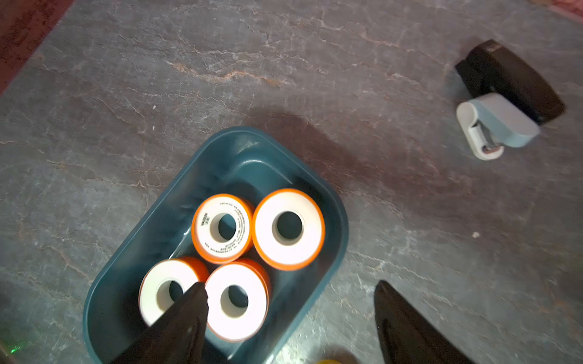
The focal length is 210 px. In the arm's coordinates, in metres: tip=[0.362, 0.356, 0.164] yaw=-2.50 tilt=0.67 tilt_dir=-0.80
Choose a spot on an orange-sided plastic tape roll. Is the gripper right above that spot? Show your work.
Orange-sided plastic tape roll: at (288, 254)
Where the gripper would land: (299, 260)
Error right in the image ≈ -0.011 m
Error up in the image ≈ 0.004 m
Image right, in the arm's axes = (cos(yaw), sin(yaw)) = (cos(-2.50), sin(-2.50)) = (-0.801, -0.598)
Image up, in the arm's axes = (-sin(yaw), cos(yaw)) = (0.598, -0.801)
Move = error right × image right + error up × image up = -0.011 × (-0.801, -0.598) + 0.004 × (0.598, -0.801) = (0.011, 0.003) m
New position = tip + move = (0.362, 0.356) + (0.011, 0.003) = (0.373, 0.359) m
Distance to move = √(0.011² + 0.003²) = 0.011 m
Lined up (within 0.02 m)? 0.011 < 0.02, so yes
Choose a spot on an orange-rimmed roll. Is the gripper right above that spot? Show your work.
Orange-rimmed roll: at (219, 251)
Where the gripper would land: (299, 260)
Error right in the image ≈ -0.088 m
Error up in the image ≈ 0.002 m
Image right, in the arm's axes = (cos(yaw), sin(yaw)) = (cos(-2.50), sin(-2.50)) = (-0.801, -0.598)
Image up, in the arm's axes = (-sin(yaw), cos(yaw)) = (0.598, -0.801)
Move = error right × image right + error up × image up = -0.088 × (-0.801, -0.598) + 0.002 × (0.598, -0.801) = (0.072, 0.051) m
New position = tip + move = (0.362, 0.356) + (0.072, 0.051) = (0.434, 0.407) m
Distance to move = √(0.072² + 0.051²) = 0.088 m
Lined up (within 0.02 m)? 0.088 ≥ 0.02, so no
